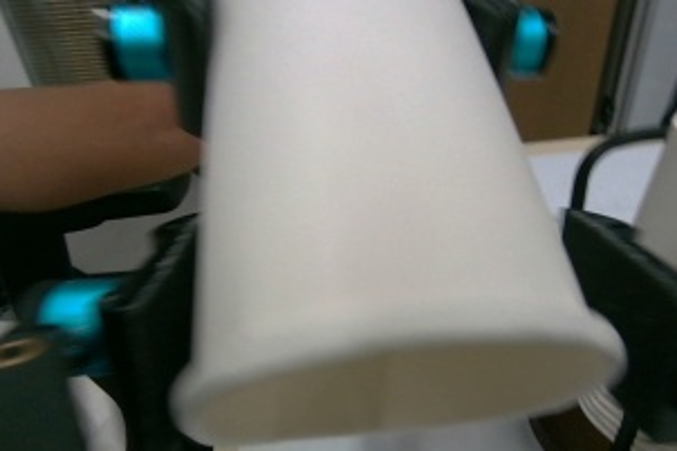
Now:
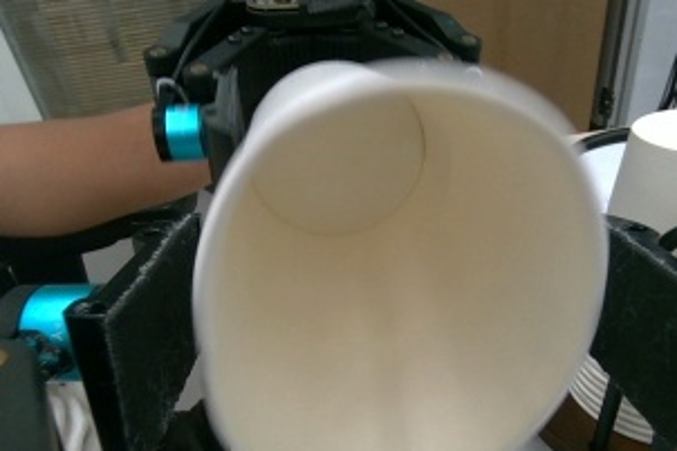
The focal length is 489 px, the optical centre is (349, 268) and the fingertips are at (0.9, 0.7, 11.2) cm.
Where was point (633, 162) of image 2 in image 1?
[676, 161]
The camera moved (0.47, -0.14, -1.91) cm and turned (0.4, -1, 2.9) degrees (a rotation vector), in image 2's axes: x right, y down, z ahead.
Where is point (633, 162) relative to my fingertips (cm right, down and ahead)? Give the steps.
Match in image 1: (676, 161)
Lens distortion: small
With the camera's turn undone = (676, 161) rotated by (-0.4, 1, -2.9) degrees = (682, 147)
Parallax in x = 682 - 633 = 49 px
Pixels from centre = 682 - 349 = 333 px
Depth = (focal length * move right - pixels from centre * move ahead) / parallax = (489 * 0.47 - 333 * (-1.91)) / 49 = (229.83 - (-636.03)) / 49 = 865.86 / 49 = 17.7 cm
Right of the camera = (x - centre x) * depth / focal length = (633 - 349) * 17.7 / 489 = 10.3 cm
Down from the camera = (y - centre y) * depth / focal length = (162 - 268) * 17.7 / 489 = -3.8 cm
From the fingertips = (right, down, depth) - fingertips = (10.3, -3.8, 17.7) - (0.9, 0.7, 11.2) = (9.4, -4.5, 6.5) cm
Between the fingers? no
